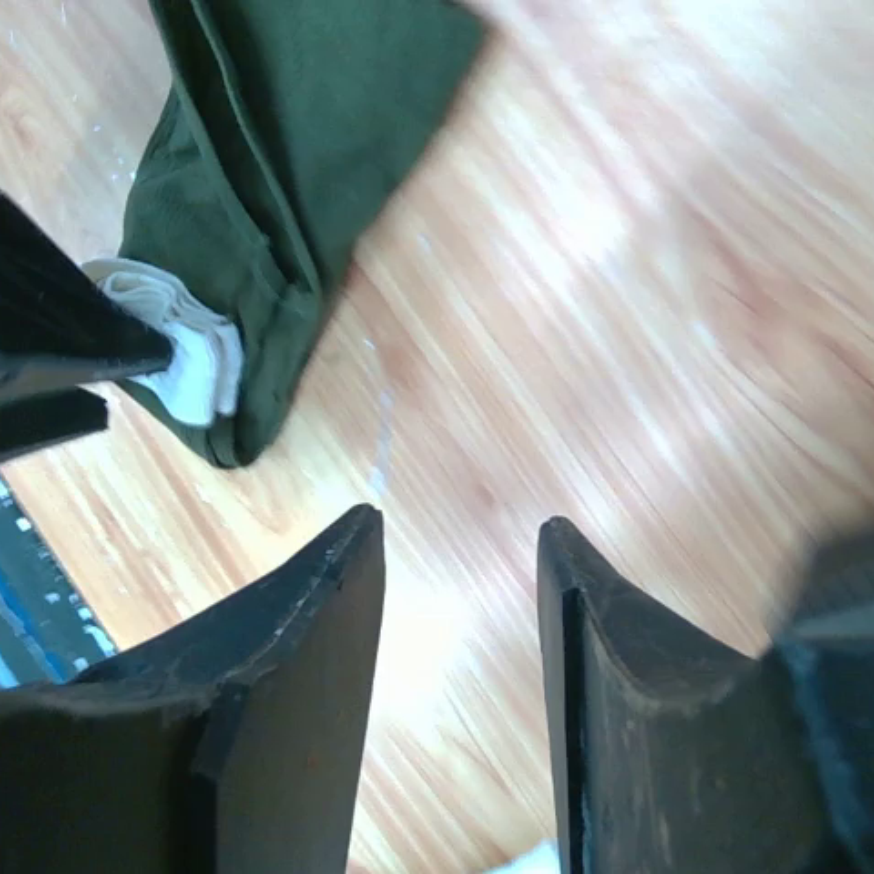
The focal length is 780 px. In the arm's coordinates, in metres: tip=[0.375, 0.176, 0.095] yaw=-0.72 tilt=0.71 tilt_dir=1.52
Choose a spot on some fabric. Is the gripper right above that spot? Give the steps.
Fabric: at (317, 81)
Going straight down, the gripper lands at: (610, 407)
Offset right in the image ≈ -0.092 m
Offset up in the image ≈ 0.088 m
Image right, in the arm's axes = (cos(yaw), sin(yaw)) = (cos(-0.72), sin(-0.72)) = (0.752, -0.659)
Image up, in the arm's axes = (-sin(yaw), cos(yaw)) = (0.659, 0.752)
Move = offset right · image right + offset up · image up = -0.092 · (0.752, -0.659) + 0.088 · (0.659, 0.752) = (-0.011, 0.127) m
Target = tip + move = (0.375, 0.176) + (-0.011, 0.127) = (0.364, 0.303) m
Length of the move = √((-0.011)² + 0.127²) = 0.127 m
Lined up (within 0.02 m)? 0.127 ≥ 0.02, so no
